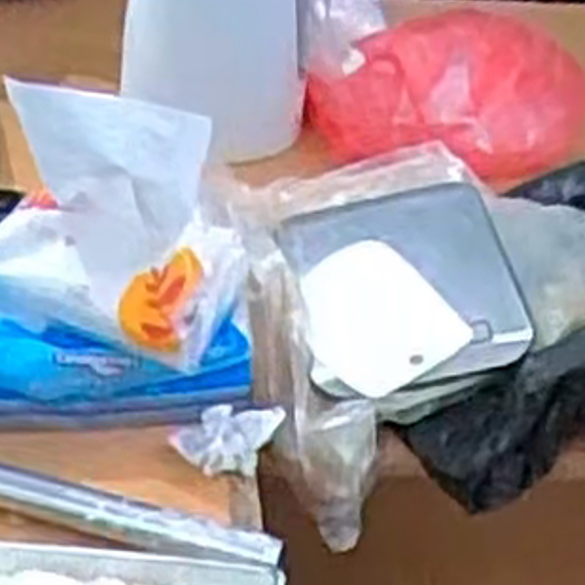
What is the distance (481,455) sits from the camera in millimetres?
785

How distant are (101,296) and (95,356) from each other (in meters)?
0.03

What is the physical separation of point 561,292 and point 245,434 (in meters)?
0.23

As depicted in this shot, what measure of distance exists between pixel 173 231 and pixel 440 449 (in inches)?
7.99

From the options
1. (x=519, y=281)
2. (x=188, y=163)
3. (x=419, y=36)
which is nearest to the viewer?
(x=188, y=163)

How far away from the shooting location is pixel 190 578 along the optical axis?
661mm

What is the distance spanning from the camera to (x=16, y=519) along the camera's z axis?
0.71m

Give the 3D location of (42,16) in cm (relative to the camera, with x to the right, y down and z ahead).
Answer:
(-22.4, -24.7, 123.2)

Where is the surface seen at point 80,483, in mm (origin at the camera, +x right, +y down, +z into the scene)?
(-116, 104, 731)

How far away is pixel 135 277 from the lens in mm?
747

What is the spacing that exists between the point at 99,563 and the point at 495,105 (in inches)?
21.83

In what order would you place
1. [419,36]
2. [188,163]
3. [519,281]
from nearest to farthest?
[188,163]
[519,281]
[419,36]

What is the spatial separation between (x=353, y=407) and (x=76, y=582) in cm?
19.6

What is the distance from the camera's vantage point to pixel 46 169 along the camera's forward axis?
74.4cm

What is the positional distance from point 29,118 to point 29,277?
0.09 meters

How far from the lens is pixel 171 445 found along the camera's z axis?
774mm

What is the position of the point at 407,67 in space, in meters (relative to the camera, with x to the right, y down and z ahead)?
(0.095, -0.185, 1.140)

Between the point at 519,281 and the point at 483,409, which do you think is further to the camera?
the point at 519,281

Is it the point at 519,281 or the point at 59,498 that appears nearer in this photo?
the point at 59,498

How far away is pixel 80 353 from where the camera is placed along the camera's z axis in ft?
2.48

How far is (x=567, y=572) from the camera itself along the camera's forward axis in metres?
1.17

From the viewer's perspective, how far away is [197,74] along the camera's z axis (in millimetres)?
1129
